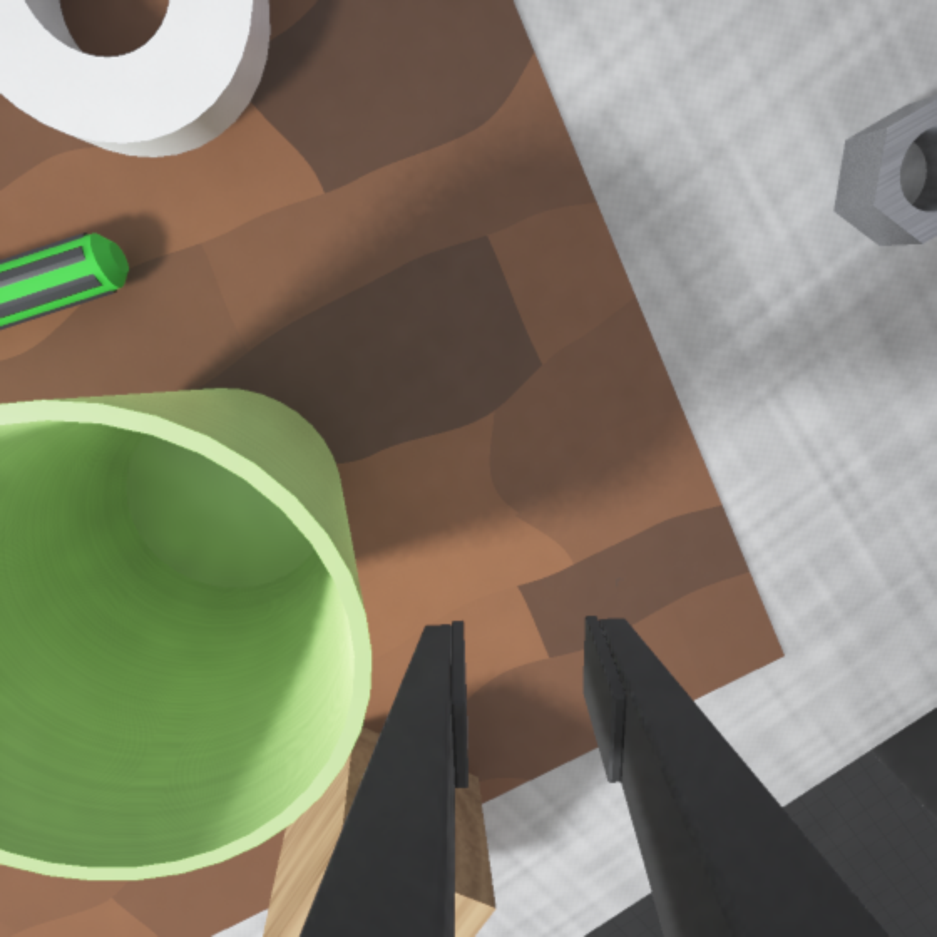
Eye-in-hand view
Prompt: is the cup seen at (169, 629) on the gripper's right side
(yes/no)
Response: no

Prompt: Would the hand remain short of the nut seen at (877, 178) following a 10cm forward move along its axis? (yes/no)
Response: no

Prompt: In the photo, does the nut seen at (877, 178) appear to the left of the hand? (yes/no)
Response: no

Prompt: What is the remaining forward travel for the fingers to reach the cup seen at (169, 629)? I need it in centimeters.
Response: Close to 5cm.

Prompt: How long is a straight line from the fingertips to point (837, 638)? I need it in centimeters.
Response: Estimated at 16cm.

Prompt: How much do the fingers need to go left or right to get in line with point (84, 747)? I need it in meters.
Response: 0.09m left, more or less.

